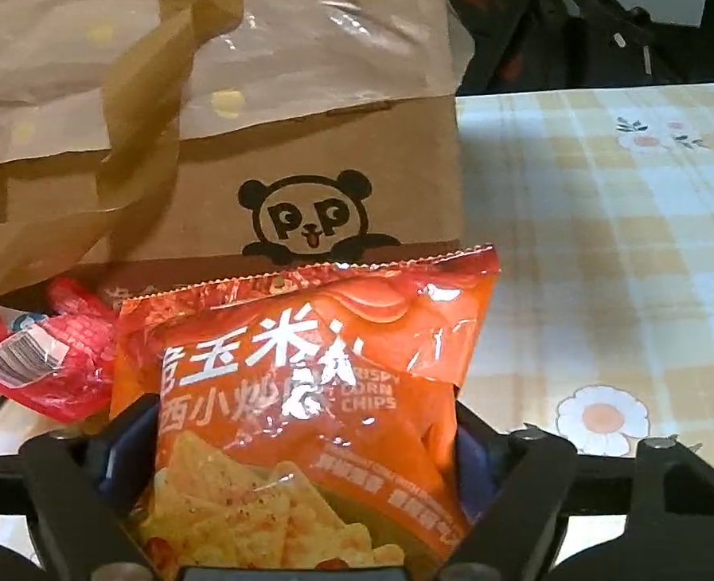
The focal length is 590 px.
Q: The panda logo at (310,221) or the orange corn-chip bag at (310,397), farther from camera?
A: the panda logo
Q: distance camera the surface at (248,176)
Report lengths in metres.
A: around 0.196 m
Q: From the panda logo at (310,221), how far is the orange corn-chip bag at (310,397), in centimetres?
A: around 10.7 cm
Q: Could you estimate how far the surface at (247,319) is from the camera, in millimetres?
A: around 119 mm
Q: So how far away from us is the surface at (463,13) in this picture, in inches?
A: around 50.2 in
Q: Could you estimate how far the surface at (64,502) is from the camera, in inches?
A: around 2.8 in
